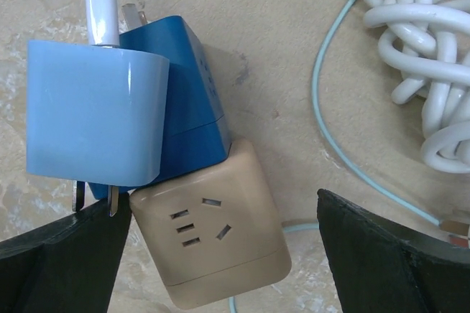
Q: Drawing a vertical divider line midway between the tan cube socket at 211,245 and the light blue plastic plug at 96,115, which side of it is the tan cube socket at 211,245 on, left or right?
A: right
Q: A person stands across from the camera looking straight at it. To that person, is the light blue plastic plug at 96,115 on the left or right side of the dark blue cube socket at 193,105?
A: right
